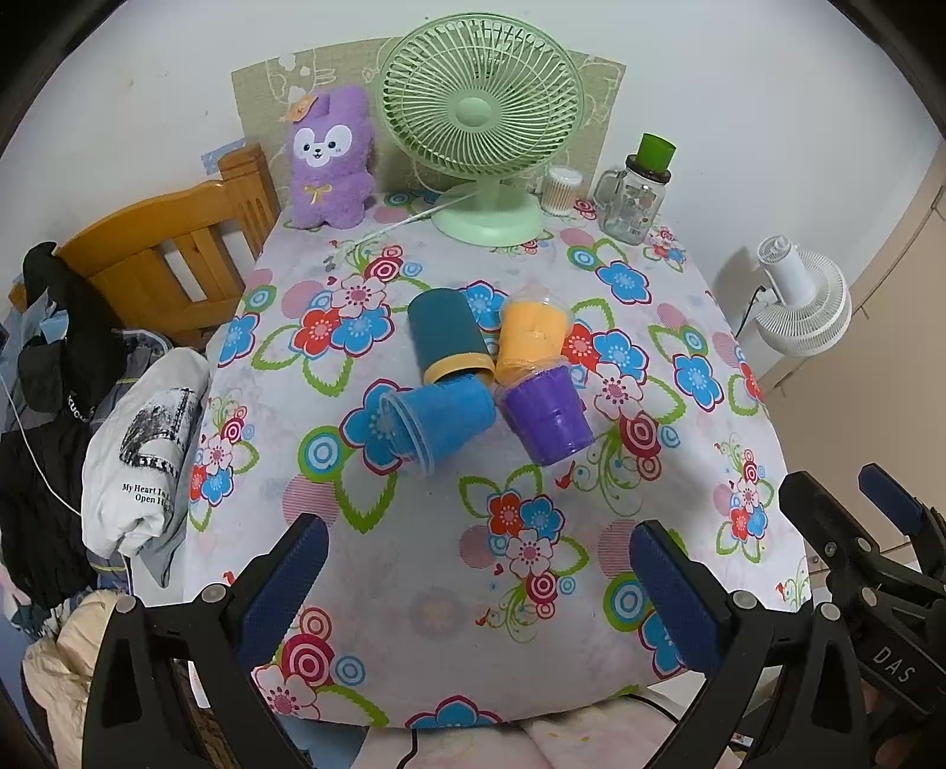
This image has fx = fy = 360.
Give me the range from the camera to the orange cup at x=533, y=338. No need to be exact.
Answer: 33 centimetres
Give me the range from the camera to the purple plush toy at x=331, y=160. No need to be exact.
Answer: 39 centimetres
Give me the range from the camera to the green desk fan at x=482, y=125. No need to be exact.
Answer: 28 centimetres
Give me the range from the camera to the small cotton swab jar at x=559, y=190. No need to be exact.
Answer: 49 centimetres
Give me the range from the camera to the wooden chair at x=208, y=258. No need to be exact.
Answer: 53 centimetres
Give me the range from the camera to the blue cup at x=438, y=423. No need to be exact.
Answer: 28 centimetres
